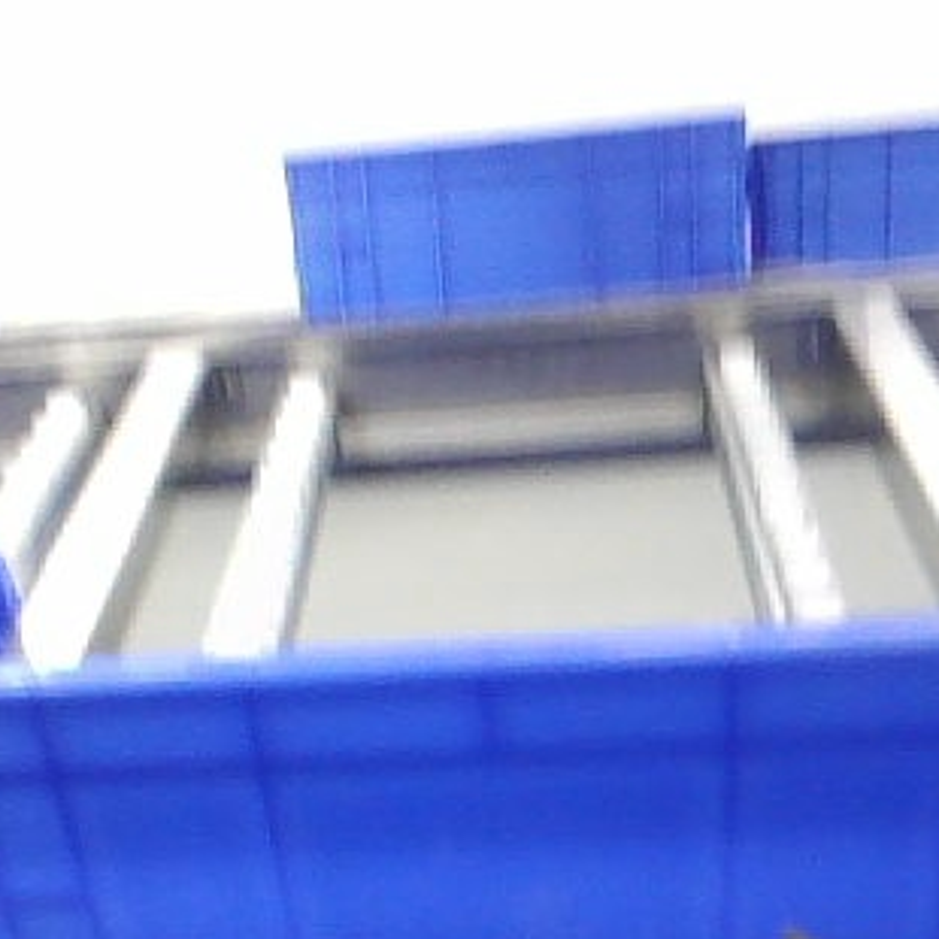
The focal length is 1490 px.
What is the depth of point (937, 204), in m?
1.698
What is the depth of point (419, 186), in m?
1.416
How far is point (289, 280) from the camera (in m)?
1.500
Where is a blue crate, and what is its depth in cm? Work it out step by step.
Location: (577, 216)
Edges: (294, 243), (743, 202)
Span in pixels = √((743 - 294)² + (243 - 202)²) = 451 px
Real span ≈ 42.4 cm
Depth = focal length · real span / span in pixels = 1490 · 42.4 / 451 = 140.1 cm
